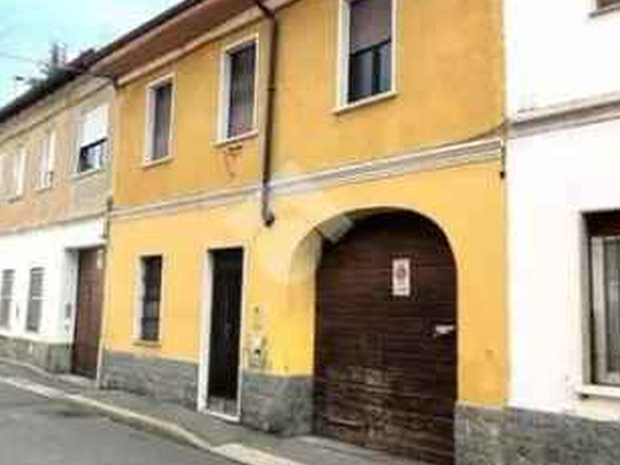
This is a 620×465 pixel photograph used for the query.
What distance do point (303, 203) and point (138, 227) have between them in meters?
4.70

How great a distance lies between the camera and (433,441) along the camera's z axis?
825cm

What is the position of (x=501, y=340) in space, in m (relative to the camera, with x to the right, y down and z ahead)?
(1.79, 1.00, 7.17)

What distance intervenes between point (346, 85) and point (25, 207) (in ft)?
38.8

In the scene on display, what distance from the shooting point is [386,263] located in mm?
9114

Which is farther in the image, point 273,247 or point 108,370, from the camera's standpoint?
point 108,370

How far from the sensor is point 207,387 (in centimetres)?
1145

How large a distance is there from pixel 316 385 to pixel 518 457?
353cm

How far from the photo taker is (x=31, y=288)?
58.2 ft

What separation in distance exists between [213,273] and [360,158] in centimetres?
360

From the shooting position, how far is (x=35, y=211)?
59.0 feet

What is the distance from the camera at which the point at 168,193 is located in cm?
1272

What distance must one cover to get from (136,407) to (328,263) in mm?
3934

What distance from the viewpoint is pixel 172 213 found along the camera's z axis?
12545mm

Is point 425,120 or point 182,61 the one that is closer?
point 425,120

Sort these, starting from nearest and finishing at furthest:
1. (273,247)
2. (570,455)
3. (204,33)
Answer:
(570,455)
(273,247)
(204,33)

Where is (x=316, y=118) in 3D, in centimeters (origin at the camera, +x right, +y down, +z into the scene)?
(7, -149, 983)

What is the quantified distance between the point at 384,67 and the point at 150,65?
593cm

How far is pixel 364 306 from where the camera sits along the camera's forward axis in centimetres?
935

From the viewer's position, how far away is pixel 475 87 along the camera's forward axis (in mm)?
7785

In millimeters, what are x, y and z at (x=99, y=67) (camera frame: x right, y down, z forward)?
(-4096, -3215, 14617)

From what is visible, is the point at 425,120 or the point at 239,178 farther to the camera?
the point at 239,178

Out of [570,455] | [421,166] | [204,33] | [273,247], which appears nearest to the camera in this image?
[570,455]
